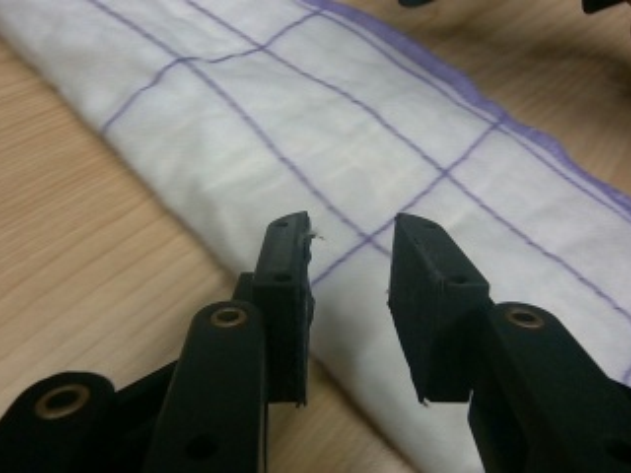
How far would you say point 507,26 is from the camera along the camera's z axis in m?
0.23

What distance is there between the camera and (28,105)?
167mm

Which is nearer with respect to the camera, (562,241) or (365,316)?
(365,316)

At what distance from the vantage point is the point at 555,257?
158mm

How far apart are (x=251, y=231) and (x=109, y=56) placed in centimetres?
9.9

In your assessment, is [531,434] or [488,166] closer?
[531,434]

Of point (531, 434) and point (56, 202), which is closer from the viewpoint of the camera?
point (531, 434)

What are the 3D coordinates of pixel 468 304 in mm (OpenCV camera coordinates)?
(27, 12, 75)

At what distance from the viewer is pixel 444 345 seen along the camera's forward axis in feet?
0.25

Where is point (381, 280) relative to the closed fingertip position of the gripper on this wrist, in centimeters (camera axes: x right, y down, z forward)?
(1.4, 0.7, 3.1)

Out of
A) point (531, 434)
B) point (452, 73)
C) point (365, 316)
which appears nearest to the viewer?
point (531, 434)

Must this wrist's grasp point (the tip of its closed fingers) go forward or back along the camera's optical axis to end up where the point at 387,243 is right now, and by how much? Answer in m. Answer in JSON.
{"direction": "forward", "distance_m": 0.039}

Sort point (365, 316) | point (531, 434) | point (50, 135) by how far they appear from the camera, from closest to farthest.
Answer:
point (531, 434)
point (365, 316)
point (50, 135)

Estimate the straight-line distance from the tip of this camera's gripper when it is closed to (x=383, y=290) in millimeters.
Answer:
35

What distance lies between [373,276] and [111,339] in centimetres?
8.4

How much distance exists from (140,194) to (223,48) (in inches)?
3.32

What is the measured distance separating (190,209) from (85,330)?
0.164ft

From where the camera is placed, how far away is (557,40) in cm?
23.0

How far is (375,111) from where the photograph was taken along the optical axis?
0.608 ft

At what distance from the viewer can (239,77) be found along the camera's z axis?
183 millimetres

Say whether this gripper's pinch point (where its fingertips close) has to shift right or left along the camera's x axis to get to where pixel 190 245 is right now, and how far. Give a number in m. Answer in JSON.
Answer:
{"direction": "left", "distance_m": 0.051}

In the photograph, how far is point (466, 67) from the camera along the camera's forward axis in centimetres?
21.0

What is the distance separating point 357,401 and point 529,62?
192 mm

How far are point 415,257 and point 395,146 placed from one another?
0.10m

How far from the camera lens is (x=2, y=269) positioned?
0.13m

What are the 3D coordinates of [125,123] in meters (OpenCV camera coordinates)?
(-0.072, -0.043, 0.161)

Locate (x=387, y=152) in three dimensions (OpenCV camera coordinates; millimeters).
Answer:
(29, -34, 174)
